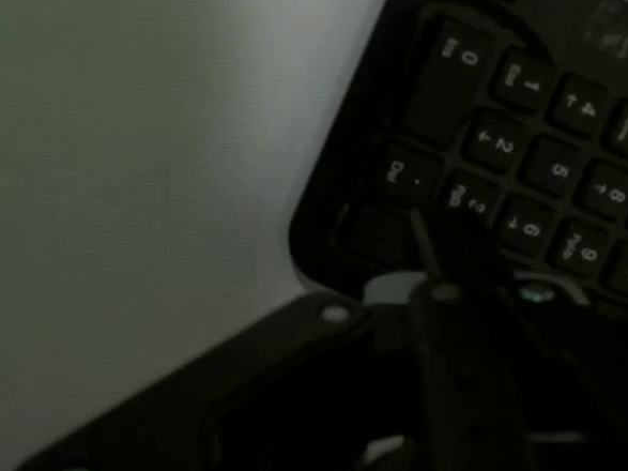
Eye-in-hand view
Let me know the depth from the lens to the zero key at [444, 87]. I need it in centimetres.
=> approx. 21.8 cm
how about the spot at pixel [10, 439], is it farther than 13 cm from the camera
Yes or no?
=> yes
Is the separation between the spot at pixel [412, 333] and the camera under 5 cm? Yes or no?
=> no
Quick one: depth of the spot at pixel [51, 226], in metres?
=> approx. 0.222 m
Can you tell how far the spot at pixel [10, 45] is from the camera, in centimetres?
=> approx. 20.8 cm
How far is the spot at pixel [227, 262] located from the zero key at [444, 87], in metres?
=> approx. 0.082 m
